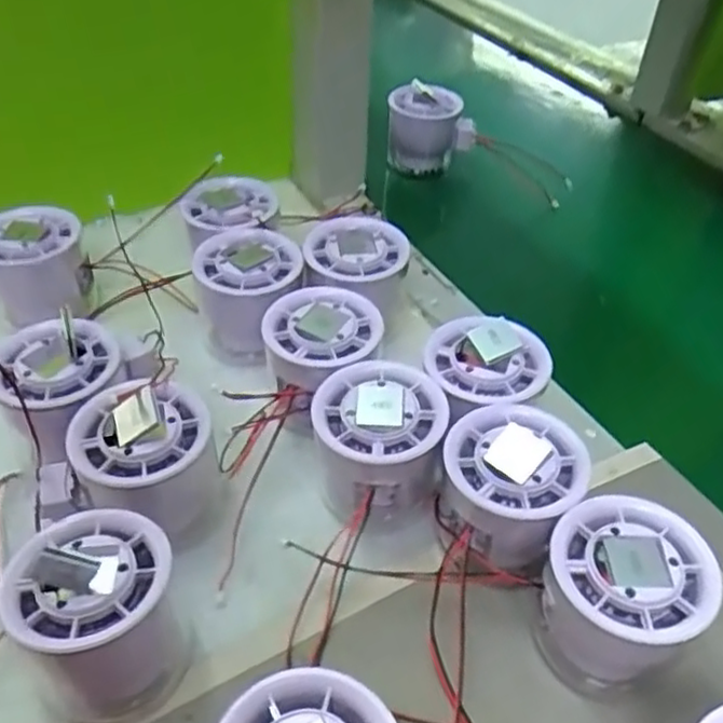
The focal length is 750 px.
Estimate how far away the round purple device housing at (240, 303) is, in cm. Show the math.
Edge pixels: (247, 228), (247, 362)
True size ≈ 7.4 cm
Size in the image = 362 - 228 = 134 px
Distance from the camera = focal length × true size / size in the image = 750 × 7.4 / 134 = 41.4 cm
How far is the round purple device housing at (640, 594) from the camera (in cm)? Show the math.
Edge pixels: (610, 495), (610, 691)
True size ≈ 7.4 cm
Size in the image = 691 - 495 = 196 px
Distance from the camera = focal length × true size / size in the image = 750 × 7.4 / 196 = 28.3 cm
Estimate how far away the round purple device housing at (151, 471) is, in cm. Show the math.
Edge pixels: (173, 381), (173, 543)
True size ≈ 6.9 cm
Size in the image = 543 - 381 = 162 px
Distance from the camera = focal length × true size / size in the image = 750 × 6.9 / 162 = 31.9 cm
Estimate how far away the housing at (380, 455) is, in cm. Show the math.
Edge pixels: (381, 360), (381, 528)
True size ≈ 7.4 cm
Size in the image = 528 - 360 = 168 px
Distance from the camera = focal length × true size / size in the image = 750 × 7.4 / 168 = 33.0 cm
